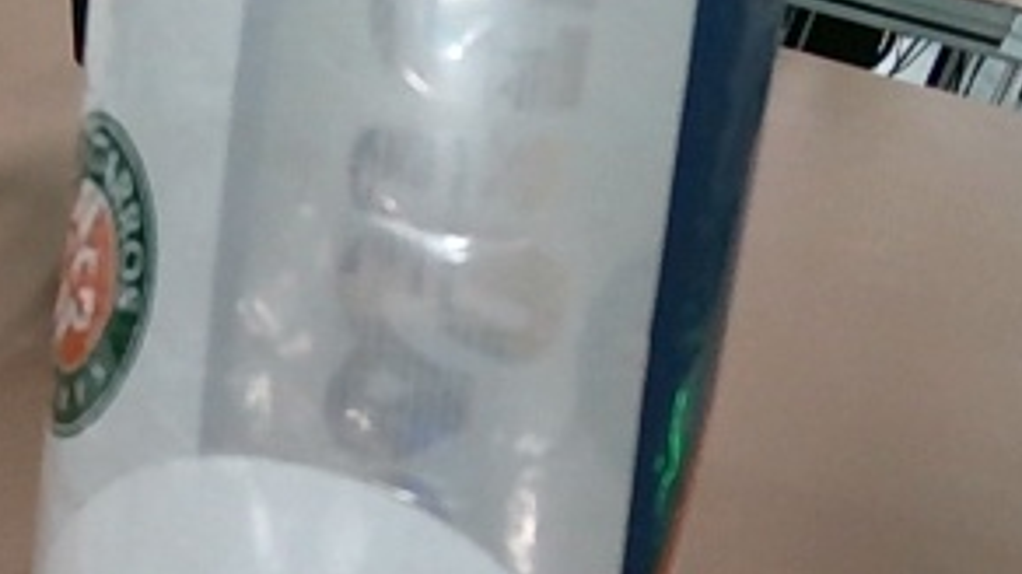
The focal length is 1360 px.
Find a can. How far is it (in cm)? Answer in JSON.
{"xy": [369, 537], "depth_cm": 11.0}
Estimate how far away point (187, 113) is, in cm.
11.2
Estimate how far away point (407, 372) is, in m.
0.109
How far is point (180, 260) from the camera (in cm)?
11.3
